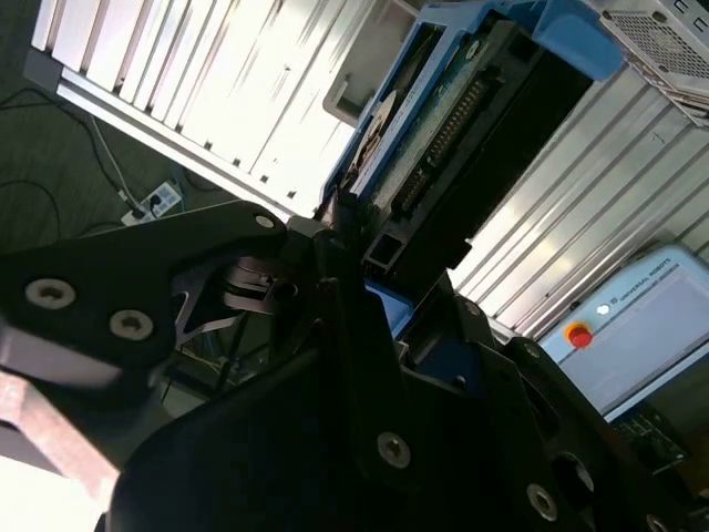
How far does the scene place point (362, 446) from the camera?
66 millimetres

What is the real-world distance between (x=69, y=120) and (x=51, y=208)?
0.34m

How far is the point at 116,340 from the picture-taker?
67 millimetres

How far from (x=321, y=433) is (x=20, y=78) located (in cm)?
166.8

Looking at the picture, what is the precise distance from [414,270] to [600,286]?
1.926ft

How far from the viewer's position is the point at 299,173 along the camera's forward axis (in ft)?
1.85

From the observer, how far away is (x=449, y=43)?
0.14m

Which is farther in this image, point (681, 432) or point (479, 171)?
point (681, 432)

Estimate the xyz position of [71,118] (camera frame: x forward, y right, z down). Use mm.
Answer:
(1350, -876, -450)

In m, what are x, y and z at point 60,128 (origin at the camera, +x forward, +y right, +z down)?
(1.366, -0.922, -0.424)

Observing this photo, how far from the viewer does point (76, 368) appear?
6.4 cm

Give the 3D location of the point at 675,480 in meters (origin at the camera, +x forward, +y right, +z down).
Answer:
(2.025, 1.504, 1.017)

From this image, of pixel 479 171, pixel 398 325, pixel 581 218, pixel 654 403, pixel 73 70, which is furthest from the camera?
pixel 654 403

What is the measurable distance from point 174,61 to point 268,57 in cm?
10.9

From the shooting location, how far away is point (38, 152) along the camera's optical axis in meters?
1.41

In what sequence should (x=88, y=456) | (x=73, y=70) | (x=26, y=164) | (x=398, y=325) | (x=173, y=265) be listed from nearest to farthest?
(x=88, y=456)
(x=173, y=265)
(x=398, y=325)
(x=73, y=70)
(x=26, y=164)

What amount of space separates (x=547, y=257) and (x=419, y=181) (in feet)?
1.84

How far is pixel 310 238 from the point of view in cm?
12.3

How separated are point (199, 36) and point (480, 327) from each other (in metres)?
0.50

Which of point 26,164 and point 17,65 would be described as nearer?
point 17,65

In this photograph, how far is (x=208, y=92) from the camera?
51.6 centimetres

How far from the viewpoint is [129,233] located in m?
0.09

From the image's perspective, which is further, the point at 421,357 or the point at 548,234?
the point at 548,234
